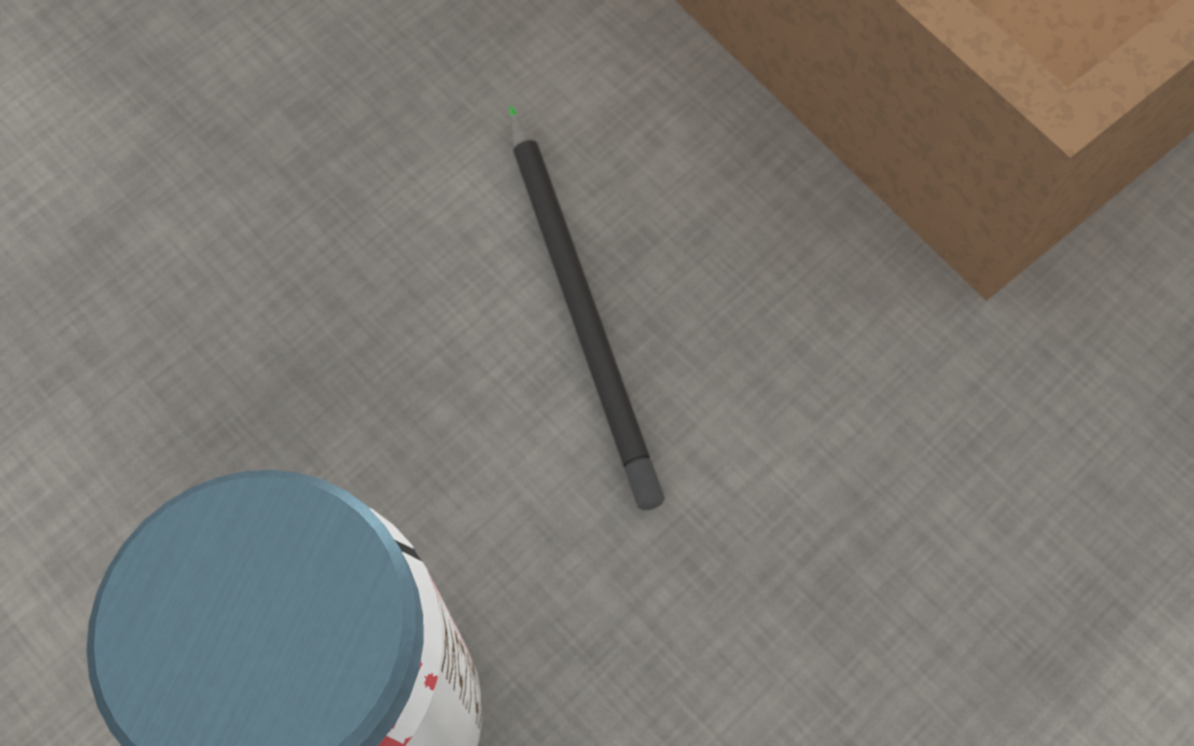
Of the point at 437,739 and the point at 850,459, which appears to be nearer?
the point at 437,739

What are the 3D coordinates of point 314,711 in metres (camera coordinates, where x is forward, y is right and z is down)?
(0.229, -0.047, 0.056)

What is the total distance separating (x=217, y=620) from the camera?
0.235 meters

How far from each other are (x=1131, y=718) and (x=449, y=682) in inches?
6.84

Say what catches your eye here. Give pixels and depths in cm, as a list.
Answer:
- pen (587, 320): 36.7 cm

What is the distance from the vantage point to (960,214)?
0.359m

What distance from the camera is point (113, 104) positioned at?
40.3 centimetres

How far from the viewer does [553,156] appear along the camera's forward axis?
395 millimetres

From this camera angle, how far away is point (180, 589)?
237 millimetres

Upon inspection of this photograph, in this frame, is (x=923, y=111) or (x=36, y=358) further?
(x=36, y=358)

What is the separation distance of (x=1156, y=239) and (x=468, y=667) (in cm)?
22.5

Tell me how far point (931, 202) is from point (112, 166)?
0.232 meters

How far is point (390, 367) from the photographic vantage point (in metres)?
0.370

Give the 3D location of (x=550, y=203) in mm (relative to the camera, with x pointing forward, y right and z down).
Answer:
(380, -13, -47)

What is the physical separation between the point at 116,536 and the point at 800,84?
222mm

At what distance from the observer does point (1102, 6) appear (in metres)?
0.409

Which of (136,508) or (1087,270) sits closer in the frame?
(136,508)

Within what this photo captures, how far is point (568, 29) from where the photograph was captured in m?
0.412
